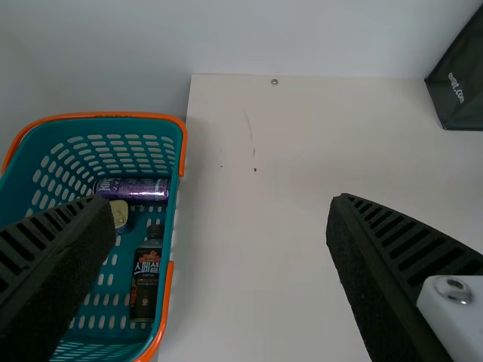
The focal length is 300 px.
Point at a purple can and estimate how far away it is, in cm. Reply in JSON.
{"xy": [133, 190], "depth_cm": 57.7}
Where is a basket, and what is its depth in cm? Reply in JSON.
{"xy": [56, 158], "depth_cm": 52.4}
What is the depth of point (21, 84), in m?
0.56
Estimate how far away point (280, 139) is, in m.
0.53
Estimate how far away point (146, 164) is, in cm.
60.8
